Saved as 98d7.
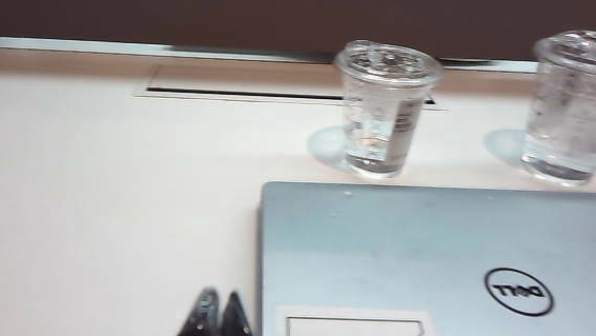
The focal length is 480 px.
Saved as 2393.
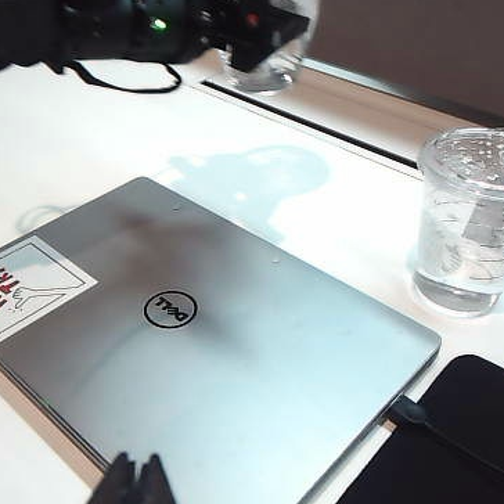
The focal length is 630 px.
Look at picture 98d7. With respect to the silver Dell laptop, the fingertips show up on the left side of the frame.
